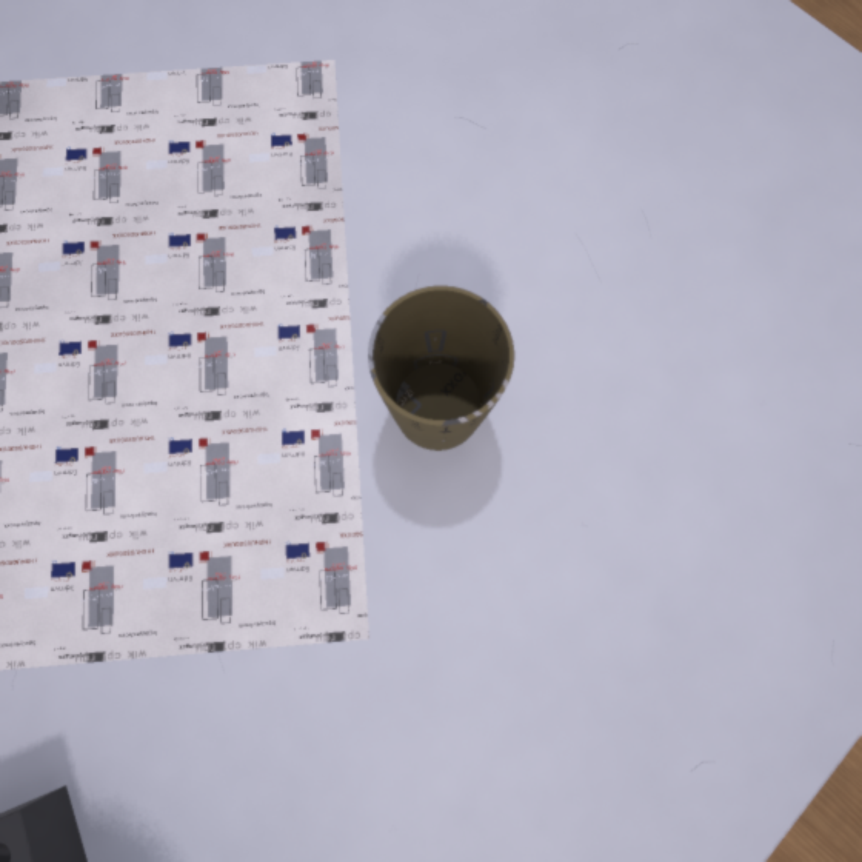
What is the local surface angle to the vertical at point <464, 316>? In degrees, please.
approximately 4 deg

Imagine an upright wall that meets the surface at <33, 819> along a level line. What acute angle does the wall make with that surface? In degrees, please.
approximately 0 deg

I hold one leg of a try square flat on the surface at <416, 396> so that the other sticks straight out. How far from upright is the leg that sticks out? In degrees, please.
approximately 0 deg

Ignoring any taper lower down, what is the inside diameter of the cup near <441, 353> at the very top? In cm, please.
approximately 5 centimetres

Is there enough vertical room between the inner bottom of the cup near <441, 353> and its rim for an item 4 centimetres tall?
yes

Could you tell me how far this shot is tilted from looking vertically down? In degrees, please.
approximately 13 deg

